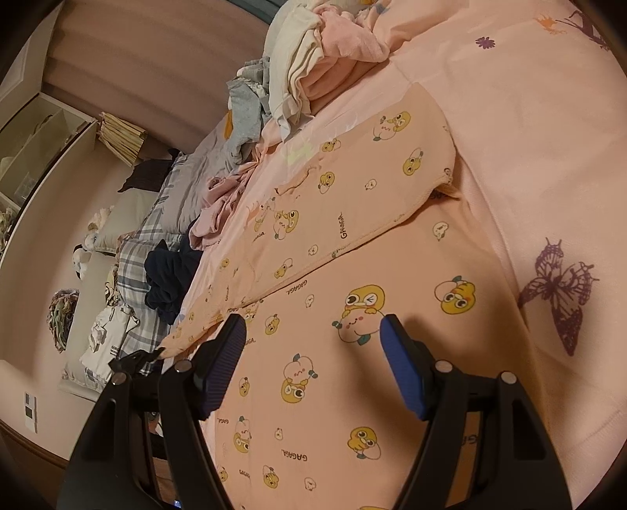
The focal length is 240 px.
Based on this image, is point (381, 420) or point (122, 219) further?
point (122, 219)

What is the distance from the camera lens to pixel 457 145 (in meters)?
0.150

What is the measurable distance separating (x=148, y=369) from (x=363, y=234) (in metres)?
0.581

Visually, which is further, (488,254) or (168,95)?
(168,95)

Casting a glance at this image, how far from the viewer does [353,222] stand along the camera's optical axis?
0.691 feet

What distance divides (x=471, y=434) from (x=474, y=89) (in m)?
0.267

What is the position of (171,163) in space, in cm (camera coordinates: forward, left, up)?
(116.5, 85.0, 54.7)

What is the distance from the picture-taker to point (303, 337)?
0.655ft

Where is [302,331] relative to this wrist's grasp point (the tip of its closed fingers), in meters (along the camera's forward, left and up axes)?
(0.076, 0.012, -0.029)

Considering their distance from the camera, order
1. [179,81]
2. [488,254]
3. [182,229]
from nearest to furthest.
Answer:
[488,254] < [182,229] < [179,81]

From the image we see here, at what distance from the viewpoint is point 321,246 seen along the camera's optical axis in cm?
23.3

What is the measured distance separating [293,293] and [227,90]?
4.410 feet

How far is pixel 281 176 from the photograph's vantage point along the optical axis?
0.402 meters

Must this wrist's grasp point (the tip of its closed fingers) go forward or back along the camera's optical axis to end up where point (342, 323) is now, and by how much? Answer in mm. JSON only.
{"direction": "forward", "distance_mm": 45}

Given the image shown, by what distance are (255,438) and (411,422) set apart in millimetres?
168

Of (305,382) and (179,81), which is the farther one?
(179,81)

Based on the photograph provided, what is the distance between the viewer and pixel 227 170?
2.037ft

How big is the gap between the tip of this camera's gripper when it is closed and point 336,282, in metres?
0.073

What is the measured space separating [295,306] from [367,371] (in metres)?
0.104

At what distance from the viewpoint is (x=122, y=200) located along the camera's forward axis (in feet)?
3.356

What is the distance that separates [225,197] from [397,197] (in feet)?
1.595

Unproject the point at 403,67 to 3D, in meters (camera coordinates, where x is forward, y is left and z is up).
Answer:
(0.242, -0.123, 0.263)

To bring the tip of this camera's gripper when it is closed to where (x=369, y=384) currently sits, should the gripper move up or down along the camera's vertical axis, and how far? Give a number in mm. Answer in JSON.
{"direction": "down", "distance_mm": 45}

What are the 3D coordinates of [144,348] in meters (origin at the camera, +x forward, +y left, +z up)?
(0.603, 0.561, -0.305)

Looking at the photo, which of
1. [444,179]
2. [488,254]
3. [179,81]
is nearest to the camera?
[488,254]

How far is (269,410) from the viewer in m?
0.192

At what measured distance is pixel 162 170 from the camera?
1.140 m
